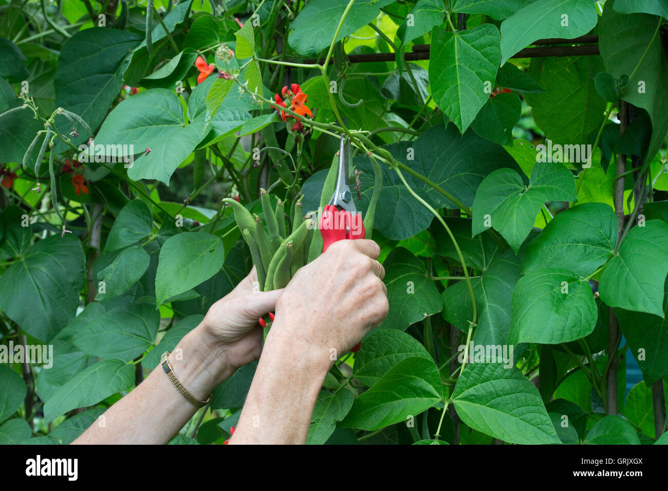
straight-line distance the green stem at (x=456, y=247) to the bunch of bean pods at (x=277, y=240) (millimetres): 171
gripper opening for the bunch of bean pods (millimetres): 80
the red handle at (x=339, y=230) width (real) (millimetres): 38
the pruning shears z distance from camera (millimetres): 687
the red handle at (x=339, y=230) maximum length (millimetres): 131
